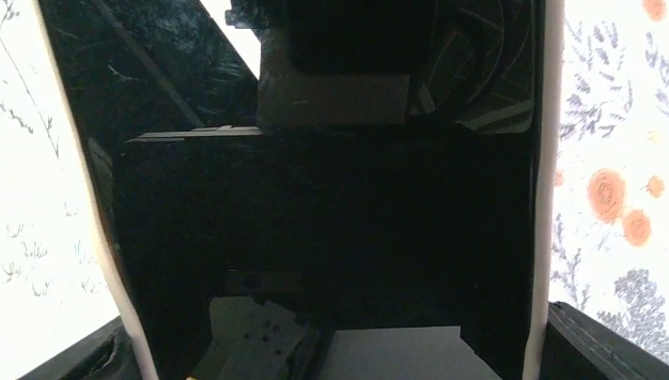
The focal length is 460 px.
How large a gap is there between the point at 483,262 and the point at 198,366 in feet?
0.173

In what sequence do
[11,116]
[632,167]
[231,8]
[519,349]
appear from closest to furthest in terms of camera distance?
1. [231,8]
2. [519,349]
3. [11,116]
4. [632,167]

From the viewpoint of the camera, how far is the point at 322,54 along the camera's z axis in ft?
0.210

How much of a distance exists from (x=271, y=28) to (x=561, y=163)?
29.9cm

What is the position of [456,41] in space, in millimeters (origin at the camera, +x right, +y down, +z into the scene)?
(17, -21, 64)

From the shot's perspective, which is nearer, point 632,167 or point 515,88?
point 515,88

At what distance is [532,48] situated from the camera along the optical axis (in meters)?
0.065

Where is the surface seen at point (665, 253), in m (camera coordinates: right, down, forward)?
(0.257, 0.049, 0.354)

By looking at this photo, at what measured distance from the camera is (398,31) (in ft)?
0.207

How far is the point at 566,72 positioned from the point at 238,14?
31.4 centimetres

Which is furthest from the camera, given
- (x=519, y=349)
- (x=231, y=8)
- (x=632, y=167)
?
(x=632, y=167)

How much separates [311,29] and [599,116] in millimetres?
329

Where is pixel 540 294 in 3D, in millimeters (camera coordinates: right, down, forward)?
(35, 18, 78)

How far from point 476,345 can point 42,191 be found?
0.630ft

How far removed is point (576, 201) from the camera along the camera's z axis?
1.043 ft

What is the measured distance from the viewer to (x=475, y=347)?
0.082 meters

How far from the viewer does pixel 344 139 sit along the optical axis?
0.068 metres

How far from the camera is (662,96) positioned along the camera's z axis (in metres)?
0.353

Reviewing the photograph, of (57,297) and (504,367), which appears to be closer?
(504,367)

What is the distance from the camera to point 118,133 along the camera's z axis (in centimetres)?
6.7

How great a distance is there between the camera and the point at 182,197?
71 millimetres

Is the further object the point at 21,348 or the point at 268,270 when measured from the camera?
the point at 21,348
